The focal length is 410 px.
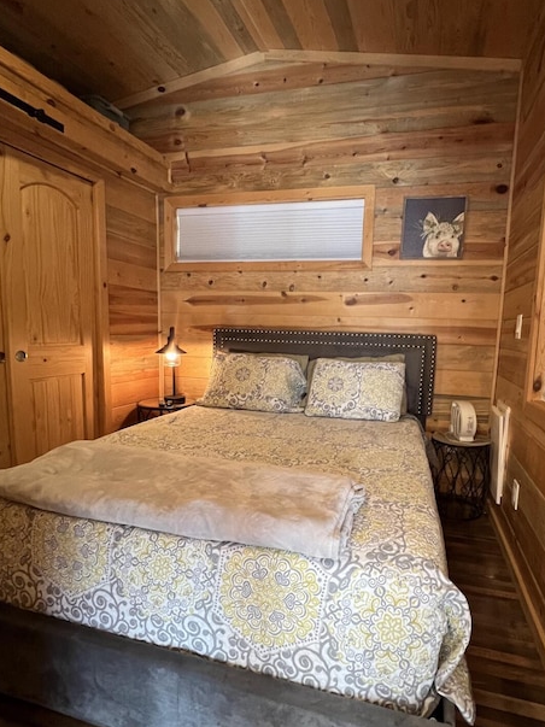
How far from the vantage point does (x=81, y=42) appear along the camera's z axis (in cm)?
270

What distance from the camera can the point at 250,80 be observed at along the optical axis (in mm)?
3105

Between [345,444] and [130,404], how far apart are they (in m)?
2.01

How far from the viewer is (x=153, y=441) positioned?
6.36 feet

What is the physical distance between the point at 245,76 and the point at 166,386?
7.97ft

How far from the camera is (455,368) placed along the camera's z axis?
2764 millimetres

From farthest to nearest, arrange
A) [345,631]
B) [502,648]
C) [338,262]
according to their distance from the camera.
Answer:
[338,262], [502,648], [345,631]

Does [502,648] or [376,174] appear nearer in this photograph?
[502,648]

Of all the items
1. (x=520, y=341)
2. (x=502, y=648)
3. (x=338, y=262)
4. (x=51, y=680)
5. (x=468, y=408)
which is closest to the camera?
(x=51, y=680)

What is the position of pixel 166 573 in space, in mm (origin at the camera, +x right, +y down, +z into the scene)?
(-267, 544, 1057)

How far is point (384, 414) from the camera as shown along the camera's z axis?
2395 mm

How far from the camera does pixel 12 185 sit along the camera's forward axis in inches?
95.0

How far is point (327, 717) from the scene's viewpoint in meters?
0.87

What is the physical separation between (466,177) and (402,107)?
0.64 m

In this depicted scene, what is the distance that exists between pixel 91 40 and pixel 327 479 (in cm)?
297

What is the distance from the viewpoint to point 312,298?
3071 millimetres

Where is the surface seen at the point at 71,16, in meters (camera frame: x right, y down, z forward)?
(-1.09, -1.90, 2.48)

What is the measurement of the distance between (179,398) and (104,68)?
90.6 inches

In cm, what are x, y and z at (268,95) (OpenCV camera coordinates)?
(-1, -191, 309)

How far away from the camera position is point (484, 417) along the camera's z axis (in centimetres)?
270

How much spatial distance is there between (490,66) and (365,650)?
10.5ft

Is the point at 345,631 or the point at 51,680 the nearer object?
the point at 345,631
